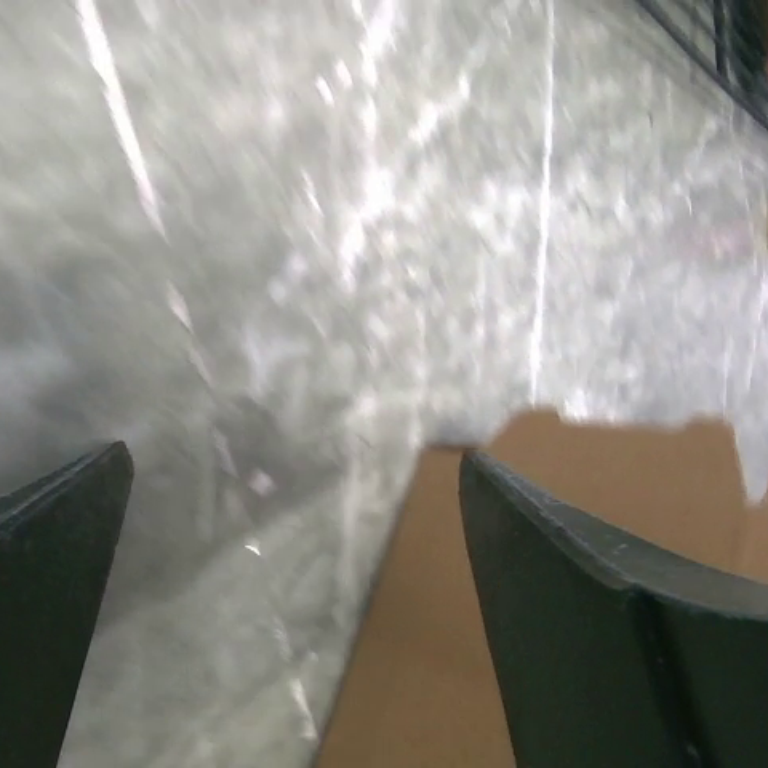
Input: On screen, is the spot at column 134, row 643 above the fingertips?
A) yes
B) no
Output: B) no
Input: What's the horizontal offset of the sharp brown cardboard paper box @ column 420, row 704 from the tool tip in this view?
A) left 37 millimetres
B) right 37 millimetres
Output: B) right 37 millimetres
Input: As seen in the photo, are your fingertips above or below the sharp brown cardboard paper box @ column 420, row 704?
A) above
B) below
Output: A) above
